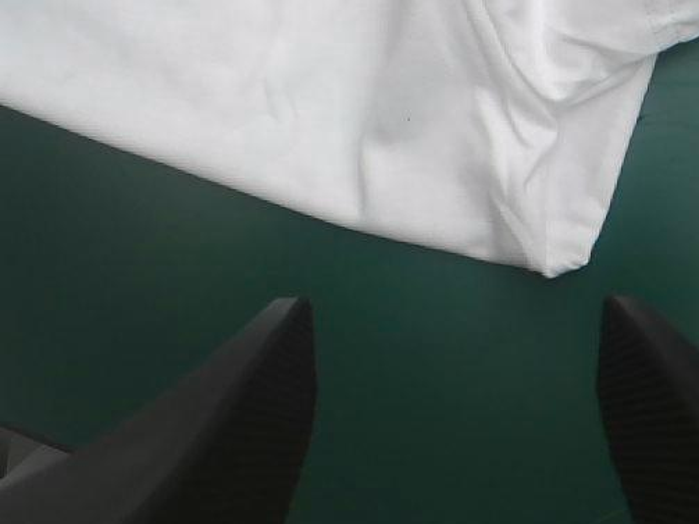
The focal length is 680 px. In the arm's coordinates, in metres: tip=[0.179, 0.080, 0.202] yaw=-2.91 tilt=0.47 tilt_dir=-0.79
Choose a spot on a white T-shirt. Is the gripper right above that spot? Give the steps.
White T-shirt: pixel (406, 53)
Where the gripper would land: (532, 274)
Error right in the picture ~ -0.043 m
Error up in the picture ~ 0.075 m
Picture right, in the arm's axes = (cos(yaw), sin(yaw)) = (cos(-2.91), sin(-2.91)) = (-0.973, -0.230)
Picture up, in the arm's axes = (-sin(yaw), cos(yaw)) = (0.230, -0.973)
Move = error right * picture right + error up * picture up = -0.043 * (-0.973, -0.230) + 0.075 * (0.230, -0.973) = (0.059, -0.063) m
Target = tip + move = (0.179, 0.080) + (0.059, -0.063) = (0.238, 0.017) m
Distance to move = sqrt(0.059**2 + (-0.063)**2) = 0.086 m
Lined up (within 0.02 m)? 0.086 >= 0.02, so no
